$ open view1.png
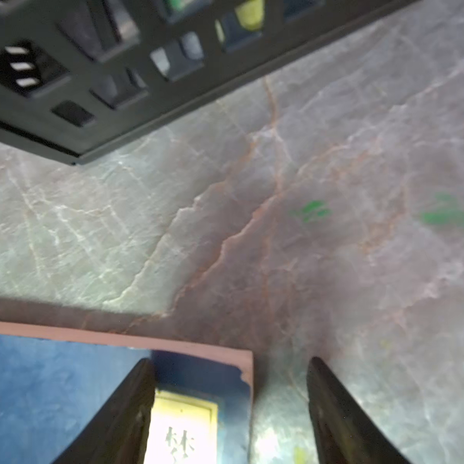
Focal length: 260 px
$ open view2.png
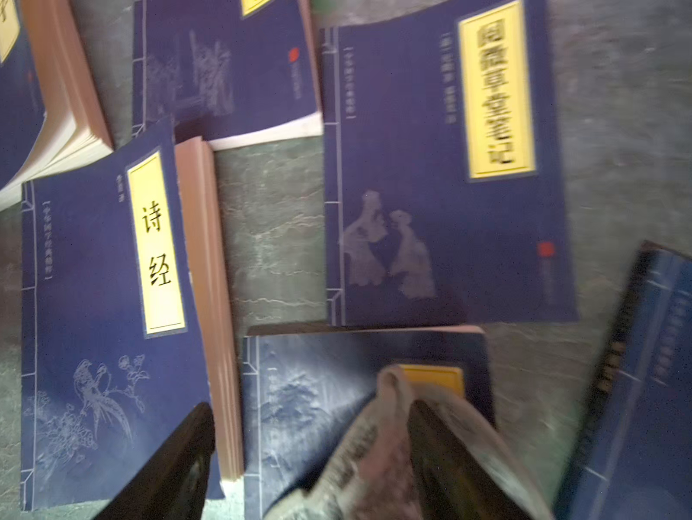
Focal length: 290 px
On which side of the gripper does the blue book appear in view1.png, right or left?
left
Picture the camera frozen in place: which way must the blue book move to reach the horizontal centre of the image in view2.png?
right
